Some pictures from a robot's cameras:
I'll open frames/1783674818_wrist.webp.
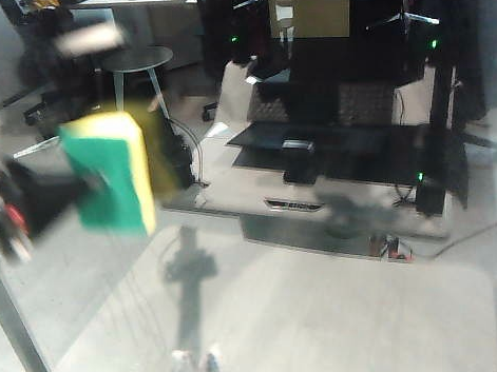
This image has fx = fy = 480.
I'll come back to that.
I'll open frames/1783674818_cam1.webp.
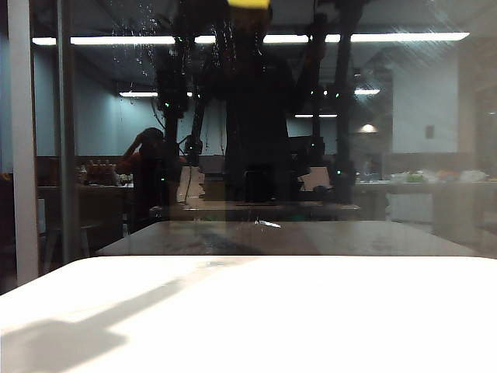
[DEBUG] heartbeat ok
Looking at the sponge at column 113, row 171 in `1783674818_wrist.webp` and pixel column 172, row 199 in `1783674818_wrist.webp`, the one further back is pixel column 172, row 199 in `1783674818_wrist.webp`.
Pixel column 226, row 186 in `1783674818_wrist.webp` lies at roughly 1.27m from the camera.
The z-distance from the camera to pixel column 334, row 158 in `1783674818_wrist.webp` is 1.24m.
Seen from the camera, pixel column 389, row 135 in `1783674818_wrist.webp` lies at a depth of 1.33m.
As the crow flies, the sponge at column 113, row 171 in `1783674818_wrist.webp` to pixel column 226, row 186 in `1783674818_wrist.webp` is 0.82m.
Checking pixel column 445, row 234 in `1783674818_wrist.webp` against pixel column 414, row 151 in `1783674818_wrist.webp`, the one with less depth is pixel column 445, row 234 in `1783674818_wrist.webp`.
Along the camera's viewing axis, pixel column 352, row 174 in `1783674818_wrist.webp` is 1.25m out.
